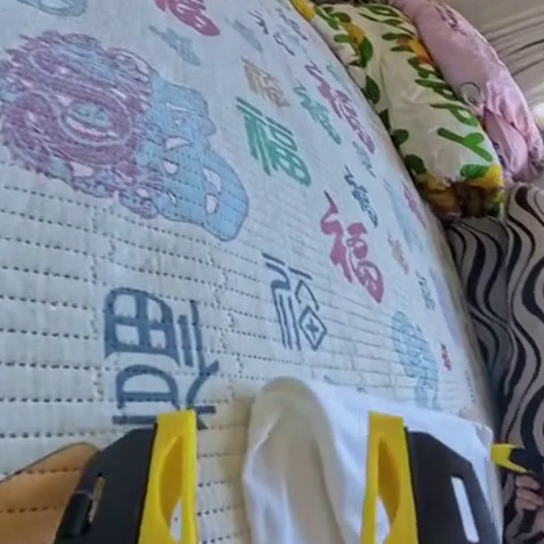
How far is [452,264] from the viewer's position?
0.980 metres

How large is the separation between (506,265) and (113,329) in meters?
0.979

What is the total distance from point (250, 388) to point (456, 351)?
0.515 metres

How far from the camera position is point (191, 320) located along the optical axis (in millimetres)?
179

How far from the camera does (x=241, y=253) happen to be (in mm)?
232

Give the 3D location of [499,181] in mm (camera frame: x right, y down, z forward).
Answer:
(633, -299, 1000)

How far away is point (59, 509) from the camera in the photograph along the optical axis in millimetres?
98

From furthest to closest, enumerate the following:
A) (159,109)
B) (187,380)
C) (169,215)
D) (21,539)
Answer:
1. (159,109)
2. (169,215)
3. (187,380)
4. (21,539)

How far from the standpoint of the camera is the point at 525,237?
0.848 meters

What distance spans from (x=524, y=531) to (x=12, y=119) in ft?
2.888

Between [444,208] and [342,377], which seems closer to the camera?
[342,377]

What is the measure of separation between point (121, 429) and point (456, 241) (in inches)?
43.66

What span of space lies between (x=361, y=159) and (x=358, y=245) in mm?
226

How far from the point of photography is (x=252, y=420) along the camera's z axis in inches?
6.92

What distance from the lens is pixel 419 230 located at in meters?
0.735

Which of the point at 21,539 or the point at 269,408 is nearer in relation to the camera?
the point at 21,539

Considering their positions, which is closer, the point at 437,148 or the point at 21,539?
the point at 21,539

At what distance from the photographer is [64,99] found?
18.3cm

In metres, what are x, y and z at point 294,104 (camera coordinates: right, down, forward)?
(0.025, -0.200, 0.445)

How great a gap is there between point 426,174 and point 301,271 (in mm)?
819

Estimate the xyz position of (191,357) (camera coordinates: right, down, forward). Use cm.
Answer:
(-3.7, 3.7, 16.9)

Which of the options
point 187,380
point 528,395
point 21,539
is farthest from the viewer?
point 528,395

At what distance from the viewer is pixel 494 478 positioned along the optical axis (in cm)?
53.2
